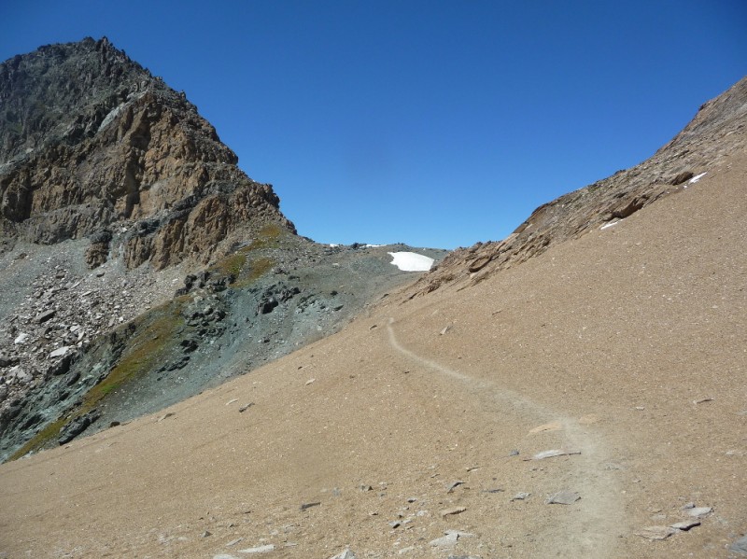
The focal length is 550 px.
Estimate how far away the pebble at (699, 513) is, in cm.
780.3
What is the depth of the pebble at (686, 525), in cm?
755.3
